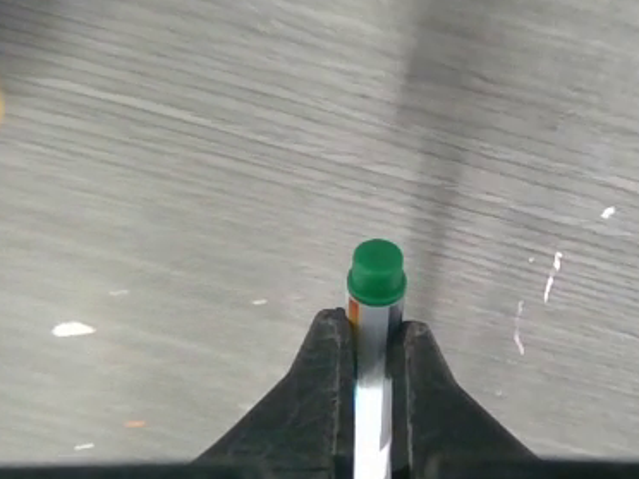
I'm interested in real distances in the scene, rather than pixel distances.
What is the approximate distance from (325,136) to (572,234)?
2.71 inches

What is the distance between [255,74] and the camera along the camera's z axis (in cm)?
18.2

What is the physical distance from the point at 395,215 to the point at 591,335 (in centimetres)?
6.8

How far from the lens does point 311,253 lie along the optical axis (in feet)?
0.692

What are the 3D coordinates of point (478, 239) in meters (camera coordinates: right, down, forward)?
(0.043, 0.000, 0.196)

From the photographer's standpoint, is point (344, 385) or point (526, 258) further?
point (526, 258)

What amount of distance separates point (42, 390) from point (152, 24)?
0.153 meters

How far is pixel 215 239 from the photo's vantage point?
0.216 meters

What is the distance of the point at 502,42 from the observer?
0.535 feet

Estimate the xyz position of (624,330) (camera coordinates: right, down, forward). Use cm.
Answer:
(8.7, 2.6, 20.4)

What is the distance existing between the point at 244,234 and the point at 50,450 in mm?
145

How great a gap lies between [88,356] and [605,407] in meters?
0.170

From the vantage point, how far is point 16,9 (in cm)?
18.6

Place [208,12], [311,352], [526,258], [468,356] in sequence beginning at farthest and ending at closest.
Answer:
[468,356] > [526,258] > [208,12] > [311,352]

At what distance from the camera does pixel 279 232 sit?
0.686 ft

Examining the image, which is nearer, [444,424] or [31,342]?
[444,424]

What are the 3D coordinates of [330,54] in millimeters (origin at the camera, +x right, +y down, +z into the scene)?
(3, -43, 174)

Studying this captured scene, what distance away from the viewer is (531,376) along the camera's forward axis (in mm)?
221

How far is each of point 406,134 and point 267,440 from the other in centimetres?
11.0

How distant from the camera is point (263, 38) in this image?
17.6cm

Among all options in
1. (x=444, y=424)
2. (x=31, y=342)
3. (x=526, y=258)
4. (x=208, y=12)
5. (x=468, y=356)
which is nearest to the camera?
(x=444, y=424)

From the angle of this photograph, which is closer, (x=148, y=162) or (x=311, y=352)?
(x=311, y=352)

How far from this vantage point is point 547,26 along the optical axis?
0.521 feet
